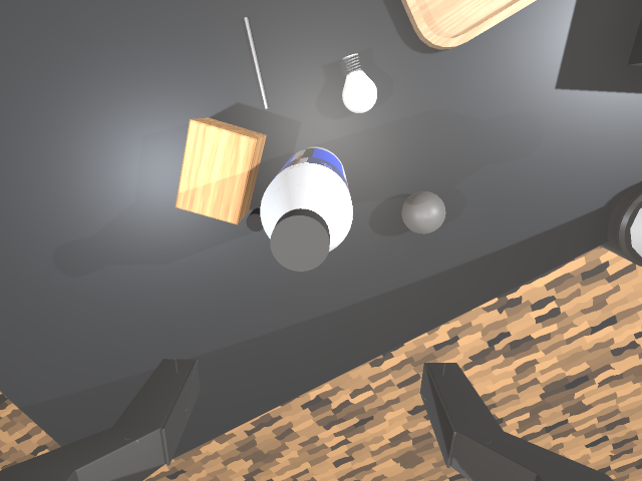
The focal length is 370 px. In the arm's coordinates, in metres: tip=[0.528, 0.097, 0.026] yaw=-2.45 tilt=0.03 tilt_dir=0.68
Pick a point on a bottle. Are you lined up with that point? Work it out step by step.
Bottle: pixel (311, 192)
Spot straight below the gripper: (319, 252)
Error right in the picture ≈ -0.006 m
Error up in the picture ≈ 0.023 m
Picture right, in the arm's axes = (cos(yaw), sin(yaw)) = (cos(-2.45), sin(-2.45)) = (-0.770, -0.638)
Picture up, in the arm's axes = (-sin(yaw), cos(yaw)) = (0.638, -0.770)
Move = error right · picture right + error up · picture up = -0.006 · (-0.770, -0.638) + 0.023 · (0.638, -0.770) = (0.019, -0.014) m
New position = tip + move = (0.528, 0.097) + (0.019, -0.014) = (0.547, 0.083) m
Length of the move = √(0.019² + (-0.014)²) = 0.024 m
Lined up (within 0.02 m)? 0.024 ≥ 0.02, so no
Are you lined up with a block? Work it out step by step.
Block: pixel (219, 169)
Spot straight below the gripper: (319, 252)
Error right in the picture ≈ -0.087 m
Error up in the picture ≈ 0.019 m
Picture right, in the arm's axes = (cos(yaw), sin(yaw)) = (cos(-2.45), sin(-2.45)) = (-0.770, -0.638)
Picture up, in the arm's axes = (-sin(yaw), cos(yaw)) = (0.638, -0.770)
Move = error right · picture right + error up · picture up = -0.087 · (-0.770, -0.638) + 0.019 · (0.638, -0.770) = (0.079, 0.041) m
New position = tip + move = (0.528, 0.097) + (0.079, 0.041) = (0.607, 0.138) m
Length of the move = √(0.079² + 0.041²) = 0.089 m
Lined up (within 0.02 m)? 0.089 ≥ 0.02, so no
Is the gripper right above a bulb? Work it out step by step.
Bulb: pixel (357, 87)
Spot straight below the gripper: (319, 252)
Error right in the picture ≈ 0.026 m
Error up in the picture ≈ 0.085 m
Picture right, in the arm's axes = (cos(yaw), sin(yaw)) = (cos(-2.45), sin(-2.45)) = (-0.770, -0.638)
Picture up, in the arm's axes = (-sin(yaw), cos(yaw)) = (0.638, -0.770)
Move = error right · picture right + error up · picture up = 0.026 · (-0.770, -0.638) + 0.085 · (0.638, -0.770) = (0.034, -0.082) m
New position = tip + move = (0.528, 0.097) + (0.034, -0.082) = (0.562, 0.015) m
Length of the move = √(0.034² + (-0.082)²) = 0.089 m
Lined up (within 0.02 m)? 0.089 ≥ 0.02, so no
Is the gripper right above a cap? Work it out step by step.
Cap: pixel (255, 220)
Spot straight below the gripper: (319, 252)
Error right in the picture ≈ -0.064 m
Error up in the picture ≈ -0.034 m (measured parallel to the ground, though from here the point appears above the landing spot)
Picture right, in the arm's axes = (cos(yaw), sin(yaw)) = (cos(-2.45), sin(-2.45)) = (-0.770, -0.638)
Picture up, in the arm's axes = (-sin(yaw), cos(yaw)) = (0.638, -0.770)
Move = error right · picture right + error up · picture up = -0.064 · (-0.770, -0.638) + (-0.034) · (0.638, -0.770) = (0.028, 0.067) m
New position = tip + move = (0.528, 0.097) + (0.028, 0.067) = (0.556, 0.164) m
Length of the move = √(0.028² + 0.067²) = 0.073 m
Lined up (within 0.02 m)? 0.073 ≥ 0.02, so no
